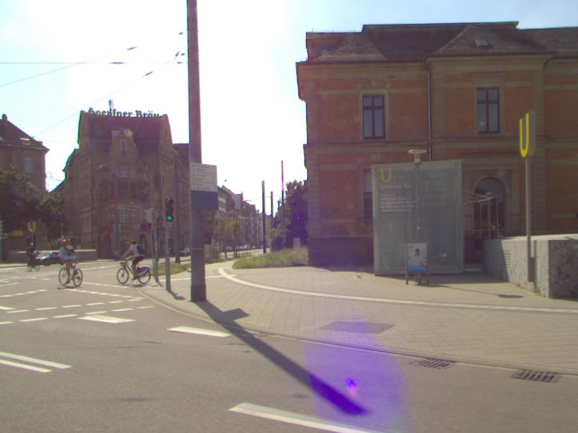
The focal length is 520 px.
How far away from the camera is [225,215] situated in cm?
5743

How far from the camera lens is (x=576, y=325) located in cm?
873

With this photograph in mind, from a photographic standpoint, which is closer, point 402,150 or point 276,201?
point 402,150

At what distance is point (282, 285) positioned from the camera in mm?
17571

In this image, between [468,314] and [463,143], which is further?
[463,143]

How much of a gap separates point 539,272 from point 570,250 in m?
1.04

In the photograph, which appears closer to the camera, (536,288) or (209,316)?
(209,316)

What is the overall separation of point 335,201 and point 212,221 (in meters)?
23.5

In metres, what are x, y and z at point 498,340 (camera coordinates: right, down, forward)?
(3.34, 1.90, 7.98)

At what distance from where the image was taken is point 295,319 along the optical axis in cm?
1070

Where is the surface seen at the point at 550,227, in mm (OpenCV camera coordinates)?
(14699, 604, 28403)

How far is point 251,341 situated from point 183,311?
181 inches

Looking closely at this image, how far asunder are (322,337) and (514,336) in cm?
318

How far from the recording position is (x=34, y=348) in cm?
812

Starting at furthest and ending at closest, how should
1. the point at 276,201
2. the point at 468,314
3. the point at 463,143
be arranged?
the point at 276,201, the point at 463,143, the point at 468,314

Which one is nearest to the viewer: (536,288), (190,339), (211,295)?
(190,339)

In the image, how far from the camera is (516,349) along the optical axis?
739 centimetres

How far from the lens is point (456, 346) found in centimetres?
775

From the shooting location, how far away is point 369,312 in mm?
11169

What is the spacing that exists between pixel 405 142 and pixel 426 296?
17.0m

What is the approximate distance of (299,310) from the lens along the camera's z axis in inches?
465

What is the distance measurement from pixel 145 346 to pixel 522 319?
6.82 m

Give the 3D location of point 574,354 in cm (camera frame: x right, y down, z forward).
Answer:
(402, 186, 700)
